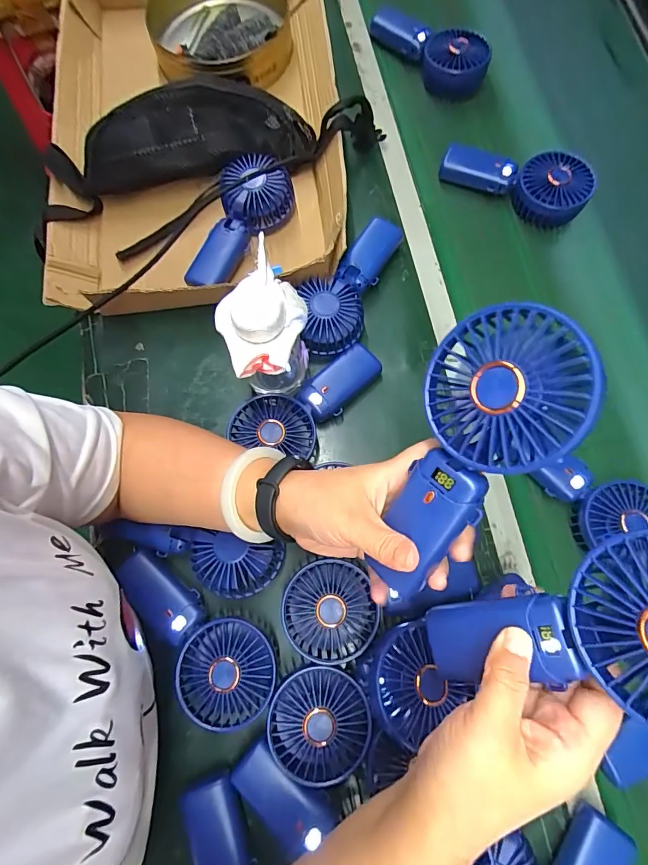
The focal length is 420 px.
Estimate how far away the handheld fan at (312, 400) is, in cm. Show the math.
Edges: (228, 439), (378, 359)
Real size ≈ 18.3 cm
Apparent size = √((378 - 228)² + (439 - 359)²) = 170 px
Depth = focal length × real size / apparent size = 420 × 18.3 / 170 = 45.2 cm
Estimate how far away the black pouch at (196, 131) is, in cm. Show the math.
Edges: (46, 166), (295, 111)
Real size ≈ 31.0 cm
Apparent size = √((295 - 46)² + (166 - 111)²) = 255 px
Depth = focal length × real size / apparent size = 420 × 31.0 / 255 = 51.1 cm
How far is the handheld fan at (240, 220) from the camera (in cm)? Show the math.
Edges: (270, 156), (225, 283)
Real size ≈ 16.0 cm
Apparent size = √((270 - 225)² + (283 - 156)²) = 135 px
Depth = focal length × real size / apparent size = 420 × 16.0 / 135 = 49.8 cm
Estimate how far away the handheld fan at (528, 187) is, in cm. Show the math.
Edges: (449, 145), (582, 211)
Real size ≈ 19.2 cm
Apparent size = √((582 - 449)² + (211 - 145)²) = 148 px
Depth = focal length × real size / apparent size = 420 × 19.2 / 148 = 54.5 cm
